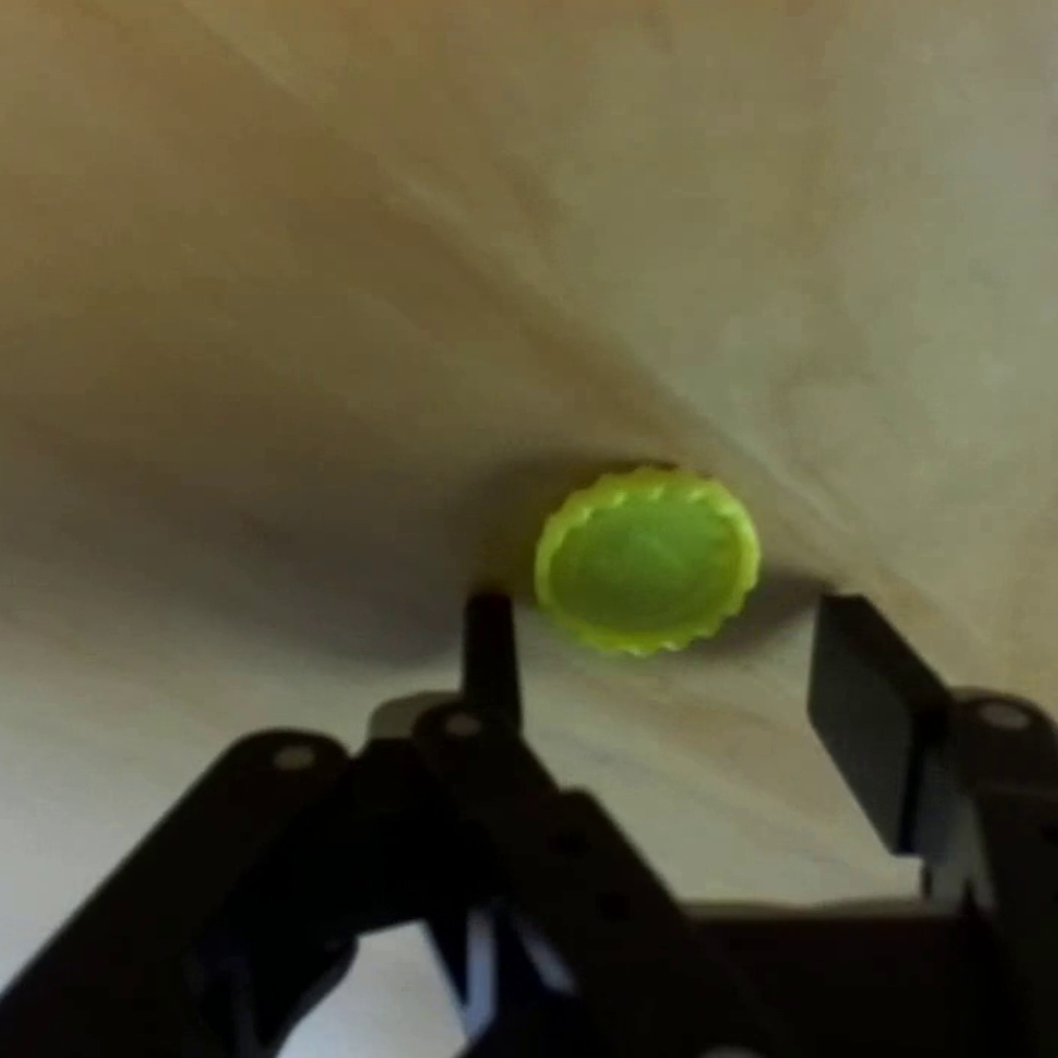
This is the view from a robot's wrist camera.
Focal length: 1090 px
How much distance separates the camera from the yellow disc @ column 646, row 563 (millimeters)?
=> Roughly 155 millimeters.
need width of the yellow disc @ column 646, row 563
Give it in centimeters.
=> It's about 3.2 centimeters across.
